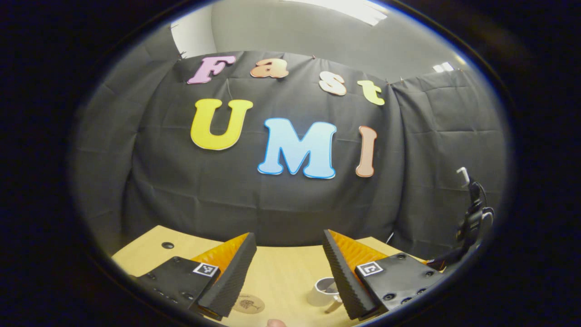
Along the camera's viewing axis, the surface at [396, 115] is 94.1 cm out.
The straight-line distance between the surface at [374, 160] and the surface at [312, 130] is 48.9 cm.
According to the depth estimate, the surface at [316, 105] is 83.8 cm from the camera.
